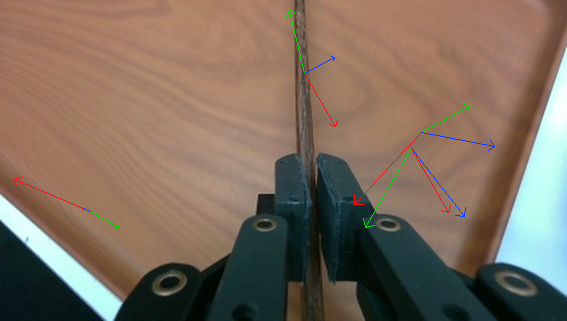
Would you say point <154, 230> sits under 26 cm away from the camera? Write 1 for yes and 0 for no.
1
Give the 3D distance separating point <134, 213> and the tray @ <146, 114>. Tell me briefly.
Around 5.7 cm, point to point.
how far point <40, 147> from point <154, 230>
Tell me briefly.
Looks like 8.8 cm.
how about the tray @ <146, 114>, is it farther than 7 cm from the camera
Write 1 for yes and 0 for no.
1
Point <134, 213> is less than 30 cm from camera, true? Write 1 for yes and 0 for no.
1
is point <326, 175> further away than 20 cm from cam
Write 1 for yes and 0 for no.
0
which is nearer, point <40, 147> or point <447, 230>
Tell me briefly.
Closer: point <447, 230>
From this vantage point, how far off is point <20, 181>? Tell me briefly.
Roughly 15.1 cm from the viewpoint.
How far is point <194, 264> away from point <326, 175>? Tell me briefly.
I'd say 7.4 cm.
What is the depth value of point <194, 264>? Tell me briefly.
The camera is 12.6 cm from point <194, 264>.
